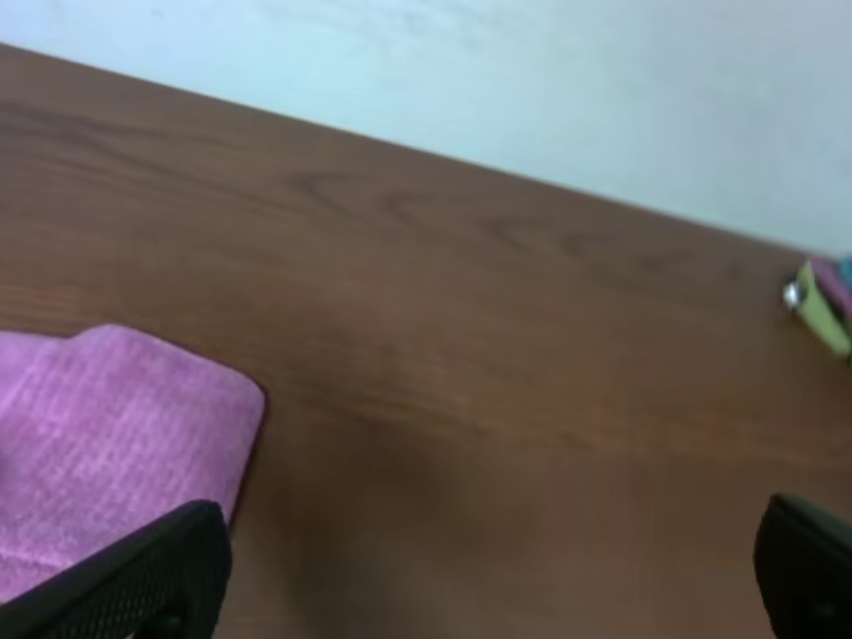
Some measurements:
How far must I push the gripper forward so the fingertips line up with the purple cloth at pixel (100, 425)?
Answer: ~0.201 m
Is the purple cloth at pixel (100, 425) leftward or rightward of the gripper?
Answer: left
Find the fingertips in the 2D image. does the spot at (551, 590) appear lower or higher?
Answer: lower
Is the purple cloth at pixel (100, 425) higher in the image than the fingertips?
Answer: yes
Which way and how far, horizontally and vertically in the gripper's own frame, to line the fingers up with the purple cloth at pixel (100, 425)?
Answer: 0.222 m to the left and 0.129 m down
